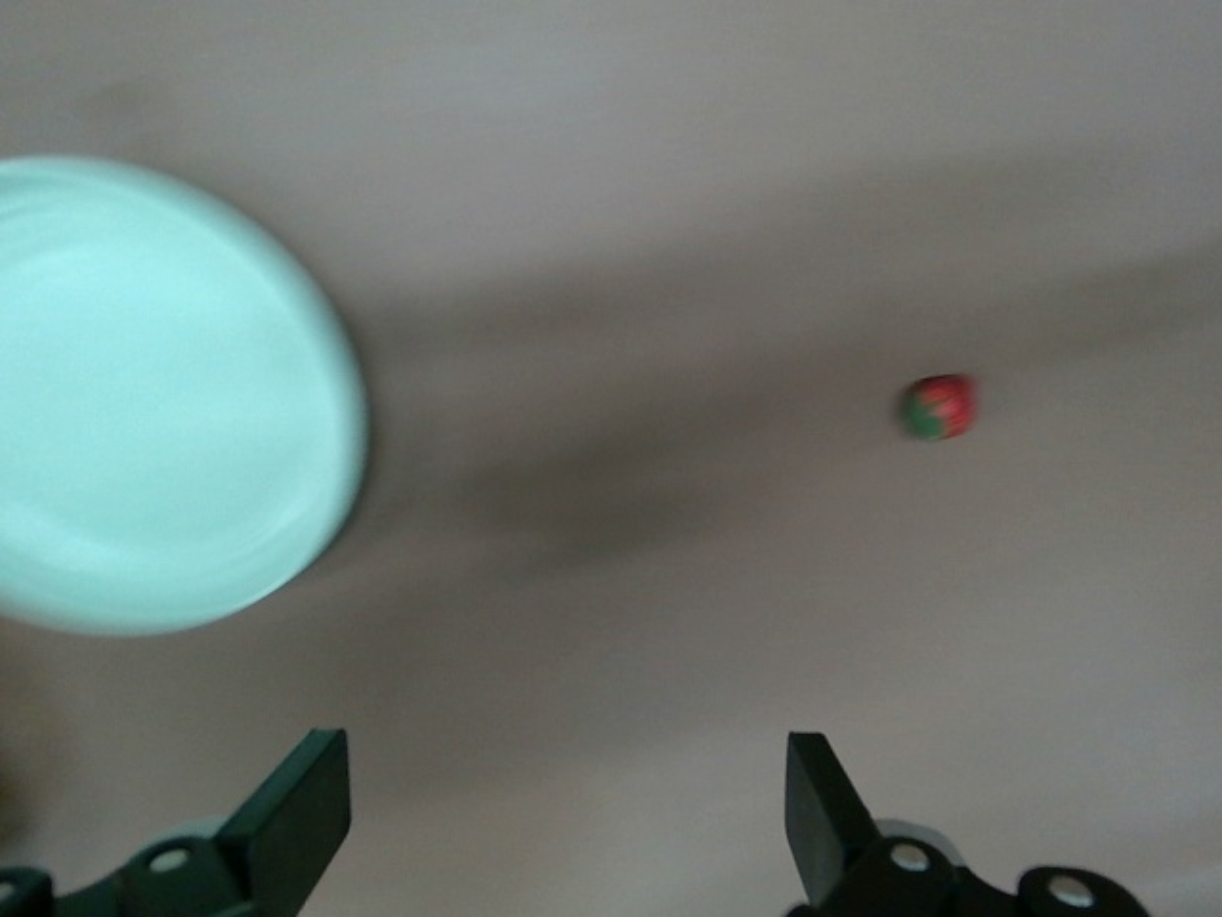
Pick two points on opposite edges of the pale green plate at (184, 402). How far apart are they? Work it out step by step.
True size ≈ 19.8 cm
Opposite edges: (183, 186), (183, 627)
Apparent size = 627 - 186 = 441 px
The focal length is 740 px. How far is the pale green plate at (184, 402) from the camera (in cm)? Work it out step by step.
Distance = focal length · true size / apparent size = 740 · 19.8 / 441 = 33.2 cm
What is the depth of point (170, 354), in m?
0.317
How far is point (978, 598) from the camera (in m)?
0.423
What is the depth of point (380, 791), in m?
0.421
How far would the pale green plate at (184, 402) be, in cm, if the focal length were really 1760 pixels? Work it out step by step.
Distance = focal length · true size / apparent size = 1760 · 19.8 / 441 = 79.0 cm
